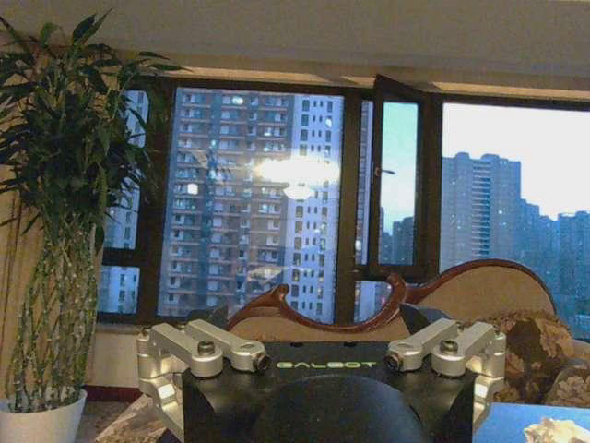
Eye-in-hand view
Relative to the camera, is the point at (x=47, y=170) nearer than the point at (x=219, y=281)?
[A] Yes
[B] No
[A]
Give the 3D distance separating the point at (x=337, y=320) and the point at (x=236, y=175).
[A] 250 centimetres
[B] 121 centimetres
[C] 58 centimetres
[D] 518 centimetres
[B]
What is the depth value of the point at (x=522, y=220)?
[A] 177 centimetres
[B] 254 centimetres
[B]
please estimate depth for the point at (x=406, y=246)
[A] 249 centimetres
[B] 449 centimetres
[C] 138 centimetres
[A]
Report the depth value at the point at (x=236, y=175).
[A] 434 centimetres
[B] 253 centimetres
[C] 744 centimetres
[B]
